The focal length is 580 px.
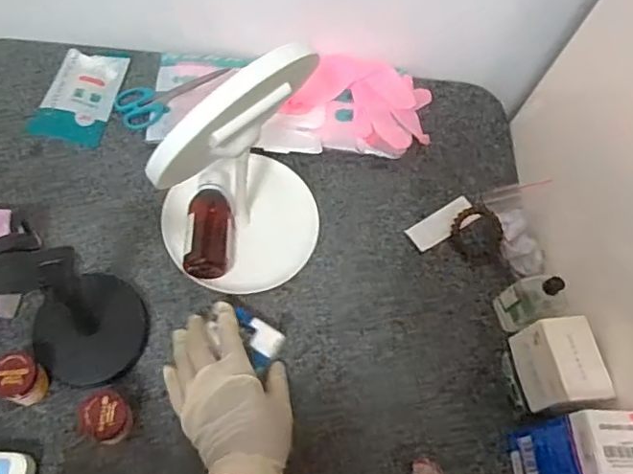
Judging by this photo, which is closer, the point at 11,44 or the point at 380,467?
the point at 380,467

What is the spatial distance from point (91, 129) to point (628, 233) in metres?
0.61

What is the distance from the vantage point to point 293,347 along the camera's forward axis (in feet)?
1.96

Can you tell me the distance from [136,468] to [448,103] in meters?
0.55

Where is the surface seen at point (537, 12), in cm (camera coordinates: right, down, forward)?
(25.2, -26.2, 68.7)

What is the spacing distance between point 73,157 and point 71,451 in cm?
32.9

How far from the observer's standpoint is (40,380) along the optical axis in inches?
20.93

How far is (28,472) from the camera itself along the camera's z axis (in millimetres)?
495

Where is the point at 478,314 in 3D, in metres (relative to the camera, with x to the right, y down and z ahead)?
(0.163, 0.077, 0.636)

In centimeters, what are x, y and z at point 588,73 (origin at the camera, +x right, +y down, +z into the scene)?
(27.9, -17.4, 63.2)

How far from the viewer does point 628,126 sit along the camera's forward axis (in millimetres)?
627

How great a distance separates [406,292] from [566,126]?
0.834 feet

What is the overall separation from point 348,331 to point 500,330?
0.16 metres

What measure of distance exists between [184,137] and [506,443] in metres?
0.41

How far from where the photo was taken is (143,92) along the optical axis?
0.70 metres

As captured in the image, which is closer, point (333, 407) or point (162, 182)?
point (162, 182)

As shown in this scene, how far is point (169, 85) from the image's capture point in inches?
27.97

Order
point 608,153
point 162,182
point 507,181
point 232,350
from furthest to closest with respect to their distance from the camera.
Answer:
point 507,181 → point 608,153 → point 232,350 → point 162,182

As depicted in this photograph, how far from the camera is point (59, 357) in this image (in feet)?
1.76

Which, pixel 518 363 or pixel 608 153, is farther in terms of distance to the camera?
pixel 608 153

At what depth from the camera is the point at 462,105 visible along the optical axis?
752mm

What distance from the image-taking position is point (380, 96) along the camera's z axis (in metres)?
0.71

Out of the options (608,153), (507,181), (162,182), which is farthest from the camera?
(507,181)
